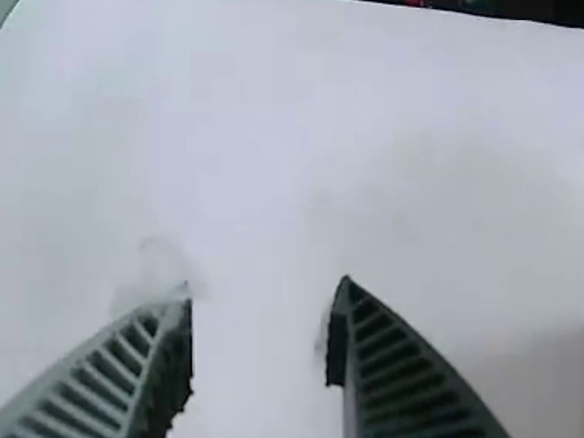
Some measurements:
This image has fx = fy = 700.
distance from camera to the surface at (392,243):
39 centimeters
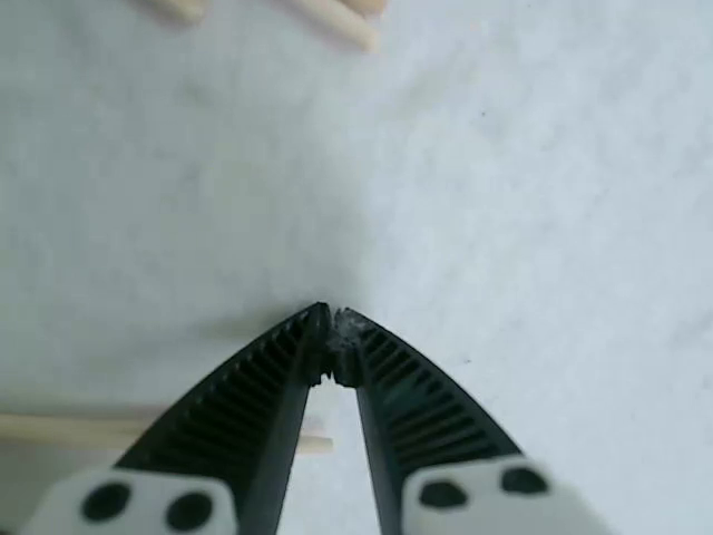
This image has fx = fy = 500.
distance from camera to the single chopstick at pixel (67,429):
14 centimeters
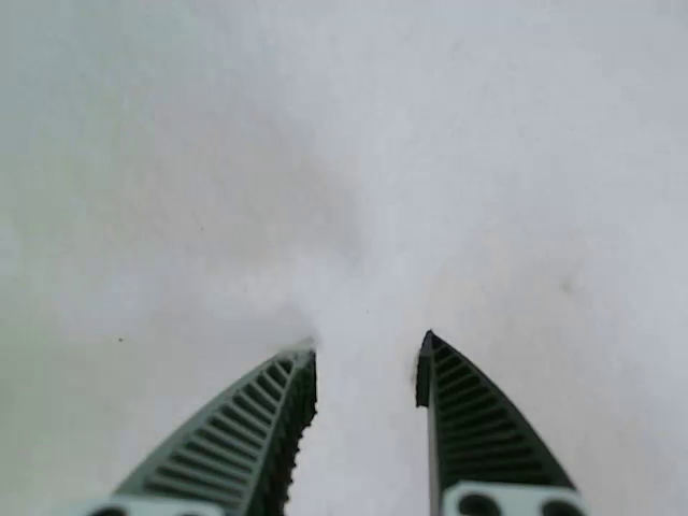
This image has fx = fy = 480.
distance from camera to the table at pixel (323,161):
15 centimeters
